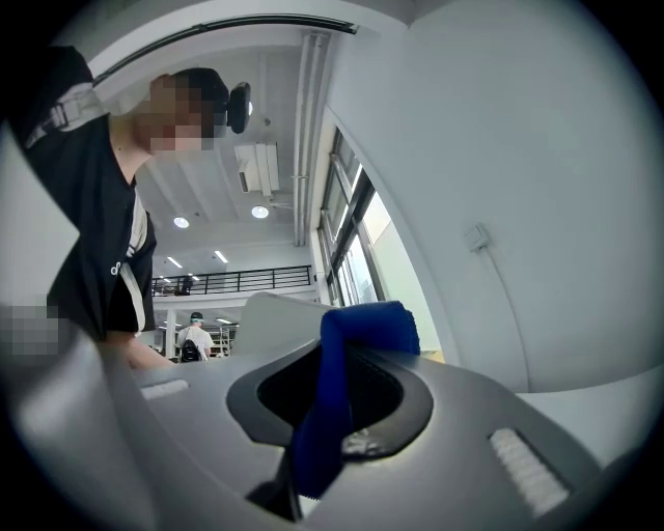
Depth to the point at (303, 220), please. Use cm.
514.9 cm
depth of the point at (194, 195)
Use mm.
3575 mm
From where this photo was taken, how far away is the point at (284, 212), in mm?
5235 mm
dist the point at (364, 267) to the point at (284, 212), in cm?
424.0 cm
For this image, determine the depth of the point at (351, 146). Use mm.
1338 mm
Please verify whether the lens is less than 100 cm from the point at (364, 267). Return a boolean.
false
